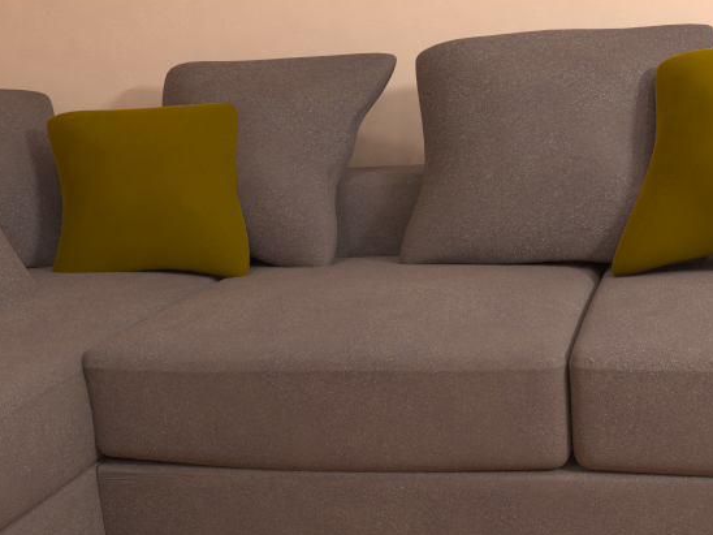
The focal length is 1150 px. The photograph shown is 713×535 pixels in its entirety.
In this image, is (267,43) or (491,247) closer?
(491,247)

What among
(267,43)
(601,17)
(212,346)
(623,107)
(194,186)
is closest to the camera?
(212,346)

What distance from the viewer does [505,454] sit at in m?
2.16

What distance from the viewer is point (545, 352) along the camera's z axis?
2.12 m

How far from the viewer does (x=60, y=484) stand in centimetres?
232

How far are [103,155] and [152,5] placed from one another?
0.81 metres

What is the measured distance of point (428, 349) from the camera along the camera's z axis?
2181 mm

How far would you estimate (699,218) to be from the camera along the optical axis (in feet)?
8.14

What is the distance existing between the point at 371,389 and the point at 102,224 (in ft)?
3.83

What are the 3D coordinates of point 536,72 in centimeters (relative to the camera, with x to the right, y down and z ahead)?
(44, -48, 284)

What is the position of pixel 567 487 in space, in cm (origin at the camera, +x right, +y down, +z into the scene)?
(40, 42, 214)

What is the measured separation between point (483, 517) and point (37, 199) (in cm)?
173

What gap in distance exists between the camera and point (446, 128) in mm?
2933

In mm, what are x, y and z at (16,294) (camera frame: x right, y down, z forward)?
(-795, 66, 2758)

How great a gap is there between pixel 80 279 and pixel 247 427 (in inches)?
35.5

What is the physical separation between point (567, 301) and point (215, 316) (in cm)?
76

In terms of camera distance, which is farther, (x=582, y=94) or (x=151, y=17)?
(x=151, y=17)

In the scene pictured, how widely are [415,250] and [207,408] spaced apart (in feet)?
2.70

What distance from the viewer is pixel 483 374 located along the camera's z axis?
7.01 ft

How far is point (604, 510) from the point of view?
2.13m

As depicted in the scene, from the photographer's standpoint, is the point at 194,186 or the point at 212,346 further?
the point at 194,186

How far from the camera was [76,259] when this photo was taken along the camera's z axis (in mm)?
3110

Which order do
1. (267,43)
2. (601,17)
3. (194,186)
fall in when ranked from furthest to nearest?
(267,43)
(601,17)
(194,186)
